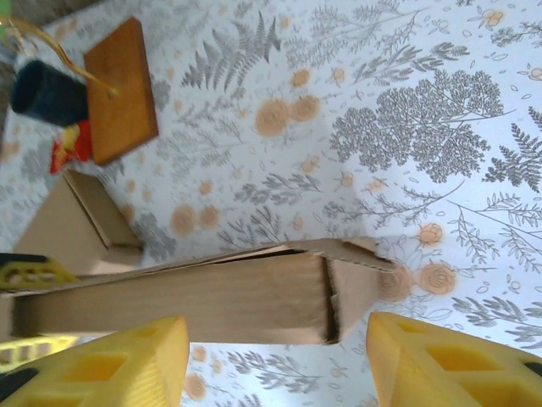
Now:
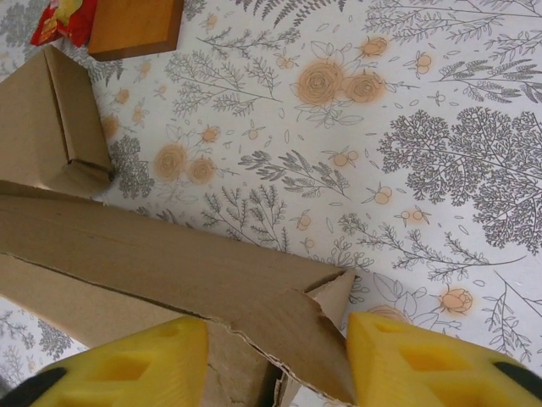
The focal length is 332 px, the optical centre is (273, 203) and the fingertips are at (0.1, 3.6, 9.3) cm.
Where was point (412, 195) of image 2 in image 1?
[367, 170]
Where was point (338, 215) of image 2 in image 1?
[320, 207]
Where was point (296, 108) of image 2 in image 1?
[262, 143]
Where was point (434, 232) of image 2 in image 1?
[394, 190]
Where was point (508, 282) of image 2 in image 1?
[460, 204]
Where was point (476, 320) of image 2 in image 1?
[450, 242]
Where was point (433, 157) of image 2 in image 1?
[371, 137]
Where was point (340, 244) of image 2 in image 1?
[330, 228]
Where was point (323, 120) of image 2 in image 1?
[284, 144]
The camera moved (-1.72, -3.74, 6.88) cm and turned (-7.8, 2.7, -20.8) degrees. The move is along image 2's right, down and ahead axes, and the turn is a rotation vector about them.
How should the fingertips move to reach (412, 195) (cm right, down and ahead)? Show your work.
In image 1: (367, 170)
Lens distortion: small
With the camera's turn undone = (367, 170) rotated by (7.8, -2.7, 20.8) degrees = (366, 158)
Shift in x = 366 − 412 = -46 px
Pixels from centre = 366 − 273 = 93 px
Depth = (focal length × move right − pixels from centre × move ahead) / shift = (332 × (-1.72) − 93 × 6.88) / (-46) = (-571.04 − 639.84) / (-46) = -1210.88 / (-46) = 26.3 cm
Right of the camera = (x − centre x) × depth / focal length = (412 − 273) × 26.3 / 332 = 11.0 cm
Down from the camera = (y − centre y) × depth / focal length = (195 − 203) × 26.3 / 332 = -0.6 cm
Offset = (right, down, depth) − fingertips = (11.0, -0.6, 26.3) − (0.1, 3.6, 9.3) = (10.9, -4.2, 17.0) cm
Between the fingers? no
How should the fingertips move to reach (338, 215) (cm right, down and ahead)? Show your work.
In image 1: (320, 207)
Lens distortion: small
With the camera's turn undone = (320, 207) rotated by (7.8, -2.7, 20.8) degrees = (308, 176)
Shift in y = 176 − 215 = -39 px
Pixels from centre = 176 − 203 = -27 px
Depth = (focal length × move down − pixels from centre × move ahead) / shift = (332 × (-3.74) − (-27) × 6.88) / (-39) = (-1241.68 − (-185.76)) / (-39) = -1055.92 / (-39) = 27.1 cm
Right of the camera = (x − centre x) × depth / focal length = (338 − 273) × 27.1 / 332 = 5.3 cm
Down from the camera = (y − centre y) × depth / focal length = (215 − 203) × 27.1 / 332 = 1.0 cm
Offset = (right, down, depth) − fingertips = (5.3, 1.0, 27.1) − (0.1, 3.6, 9.3) = (5.2, -2.6, 17.8) cm
Between the fingers? no
